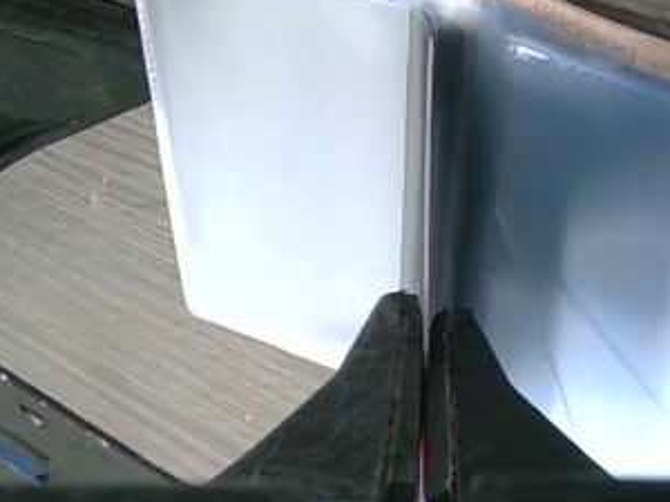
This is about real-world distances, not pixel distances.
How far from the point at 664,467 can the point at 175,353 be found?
0.513ft

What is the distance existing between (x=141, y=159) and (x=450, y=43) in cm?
10.7

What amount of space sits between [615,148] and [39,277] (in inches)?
8.69

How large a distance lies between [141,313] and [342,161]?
122 millimetres

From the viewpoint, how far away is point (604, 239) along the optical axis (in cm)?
14.6

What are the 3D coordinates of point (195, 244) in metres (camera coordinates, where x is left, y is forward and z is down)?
(0.030, 0.216, -0.002)

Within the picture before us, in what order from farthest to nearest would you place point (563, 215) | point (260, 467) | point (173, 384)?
point (173, 384), point (563, 215), point (260, 467)

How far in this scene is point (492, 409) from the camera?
0.317ft

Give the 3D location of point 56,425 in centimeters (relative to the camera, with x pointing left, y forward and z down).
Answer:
(10.3, 38.0, 6.5)

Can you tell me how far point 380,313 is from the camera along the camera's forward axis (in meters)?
0.13

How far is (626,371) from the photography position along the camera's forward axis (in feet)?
0.51

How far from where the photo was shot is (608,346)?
0.513 ft

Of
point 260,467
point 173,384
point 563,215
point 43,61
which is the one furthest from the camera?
point 173,384

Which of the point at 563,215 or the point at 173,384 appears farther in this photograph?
the point at 173,384

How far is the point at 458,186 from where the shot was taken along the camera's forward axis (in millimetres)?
161

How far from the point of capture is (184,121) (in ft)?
0.64

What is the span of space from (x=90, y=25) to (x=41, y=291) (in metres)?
0.15

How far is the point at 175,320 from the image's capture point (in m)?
0.27

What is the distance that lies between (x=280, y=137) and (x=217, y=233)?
3.6 cm

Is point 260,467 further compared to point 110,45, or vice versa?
point 110,45

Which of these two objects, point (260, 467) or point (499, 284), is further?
point (499, 284)

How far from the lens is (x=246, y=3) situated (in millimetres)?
169

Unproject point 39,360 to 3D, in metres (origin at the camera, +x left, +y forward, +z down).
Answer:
(0.102, 0.354, 0.038)
